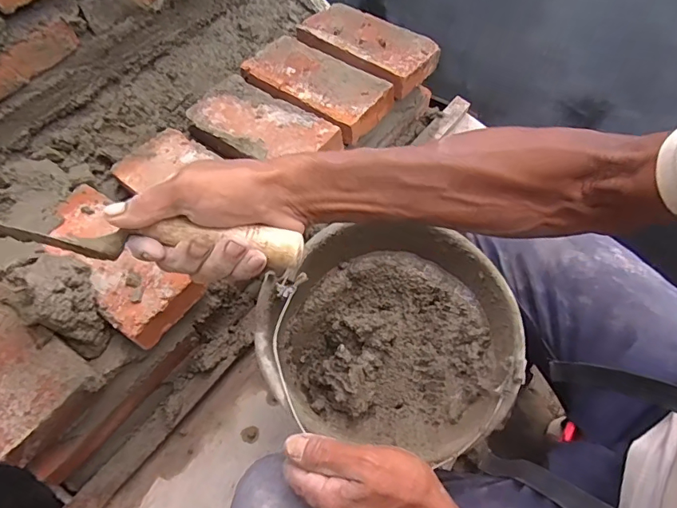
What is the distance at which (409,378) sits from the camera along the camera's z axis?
1.636ft

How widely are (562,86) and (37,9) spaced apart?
1.385 meters

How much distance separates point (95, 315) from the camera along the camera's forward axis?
1.497ft

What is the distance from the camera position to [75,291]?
0.451 metres

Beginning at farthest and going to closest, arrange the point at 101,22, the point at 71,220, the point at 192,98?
the point at 192,98, the point at 101,22, the point at 71,220

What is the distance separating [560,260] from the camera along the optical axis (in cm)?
51.6

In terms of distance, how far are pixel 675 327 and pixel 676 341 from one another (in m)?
0.015

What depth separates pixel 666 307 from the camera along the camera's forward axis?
0.483 meters

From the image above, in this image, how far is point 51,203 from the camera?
528mm

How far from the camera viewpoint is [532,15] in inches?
53.59

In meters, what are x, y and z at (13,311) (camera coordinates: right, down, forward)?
(-0.315, 0.055, 0.454)

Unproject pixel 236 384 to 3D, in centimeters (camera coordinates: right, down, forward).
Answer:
(-12.3, 15.8, 56.5)

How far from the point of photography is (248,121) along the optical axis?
0.596 metres

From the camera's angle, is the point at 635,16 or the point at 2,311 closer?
the point at 2,311

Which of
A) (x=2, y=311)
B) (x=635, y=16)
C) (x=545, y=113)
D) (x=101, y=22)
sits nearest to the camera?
(x=2, y=311)

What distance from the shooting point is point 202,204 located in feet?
1.080

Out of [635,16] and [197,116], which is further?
[635,16]

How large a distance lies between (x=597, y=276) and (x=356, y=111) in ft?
1.116

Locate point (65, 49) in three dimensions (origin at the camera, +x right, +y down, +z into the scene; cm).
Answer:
(-32.2, -24.1, 55.3)

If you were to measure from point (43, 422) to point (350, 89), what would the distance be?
504 mm

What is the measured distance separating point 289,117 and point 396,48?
0.672 feet

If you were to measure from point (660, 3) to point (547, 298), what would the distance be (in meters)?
1.050

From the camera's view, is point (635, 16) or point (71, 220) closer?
point (71, 220)
